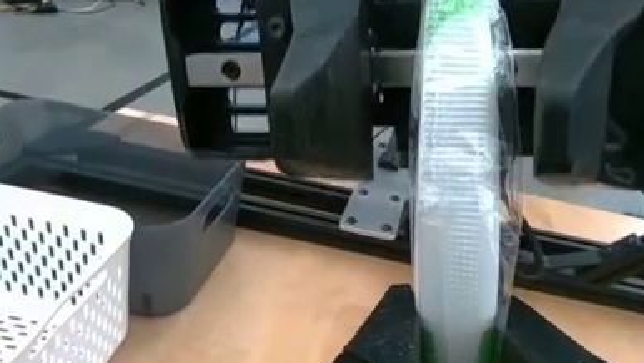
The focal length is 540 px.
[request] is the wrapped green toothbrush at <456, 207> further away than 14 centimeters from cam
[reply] no
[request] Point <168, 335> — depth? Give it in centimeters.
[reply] 37.1 centimeters
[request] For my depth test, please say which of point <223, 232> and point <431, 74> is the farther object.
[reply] point <223, 232>
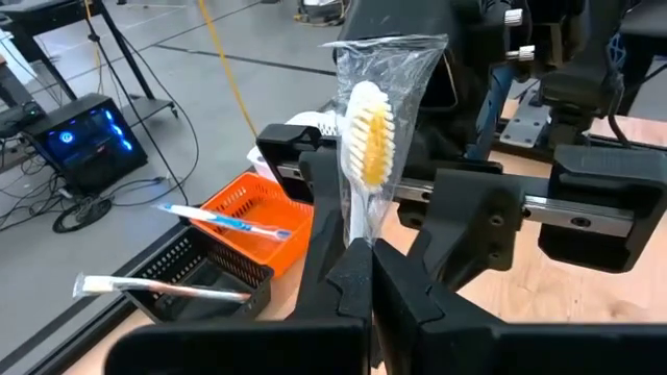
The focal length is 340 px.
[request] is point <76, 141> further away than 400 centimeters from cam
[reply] no
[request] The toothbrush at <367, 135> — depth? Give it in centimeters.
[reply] 11.2 centimeters
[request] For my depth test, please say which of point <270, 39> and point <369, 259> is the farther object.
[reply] point <270, 39>
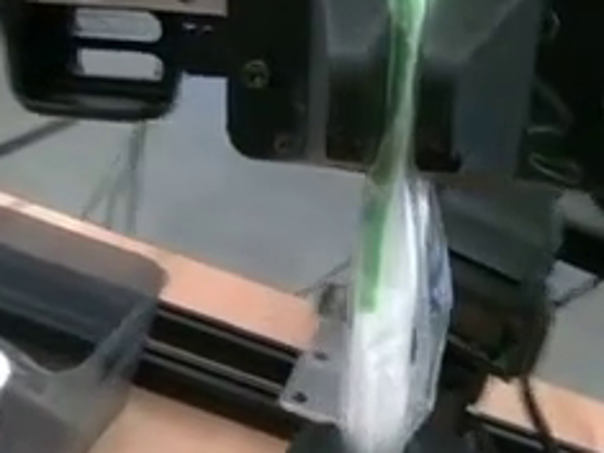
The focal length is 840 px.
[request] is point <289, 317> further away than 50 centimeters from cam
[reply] yes
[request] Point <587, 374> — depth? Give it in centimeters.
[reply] 227.2 centimeters
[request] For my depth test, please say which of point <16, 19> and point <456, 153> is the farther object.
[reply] point <16, 19>
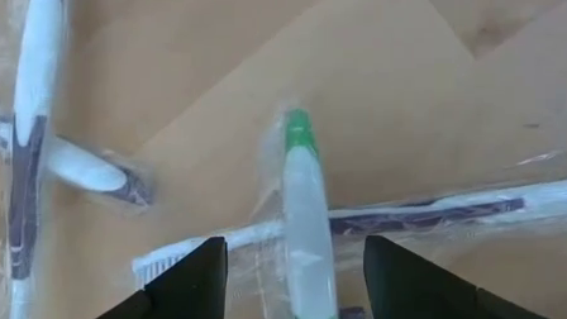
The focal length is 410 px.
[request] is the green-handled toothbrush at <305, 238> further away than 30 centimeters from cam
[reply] no
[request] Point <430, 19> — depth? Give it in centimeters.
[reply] 12.7 centimeters
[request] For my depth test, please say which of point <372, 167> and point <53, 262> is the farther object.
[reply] point <53, 262>
